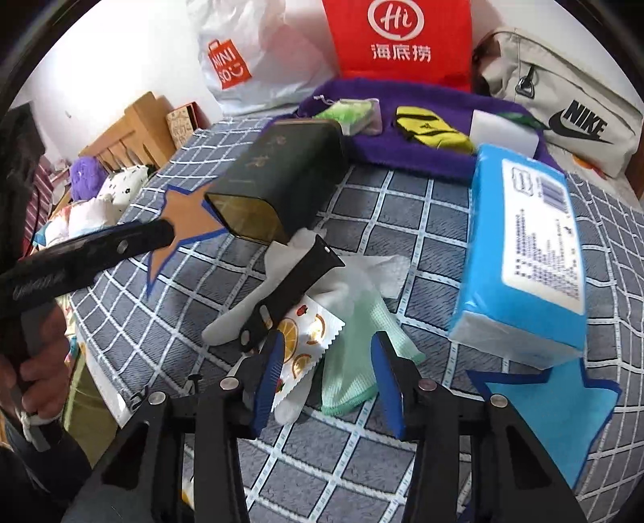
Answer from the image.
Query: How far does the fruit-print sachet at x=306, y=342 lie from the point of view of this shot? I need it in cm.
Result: 13.1 centimeters
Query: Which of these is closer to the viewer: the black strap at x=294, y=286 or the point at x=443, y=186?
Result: the black strap at x=294, y=286
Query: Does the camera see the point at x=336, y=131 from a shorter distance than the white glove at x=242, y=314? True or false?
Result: false
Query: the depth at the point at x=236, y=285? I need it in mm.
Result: 199 millimeters
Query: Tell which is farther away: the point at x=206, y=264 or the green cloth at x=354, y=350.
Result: the point at x=206, y=264
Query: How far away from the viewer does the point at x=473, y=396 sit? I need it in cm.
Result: 12.3 centimeters
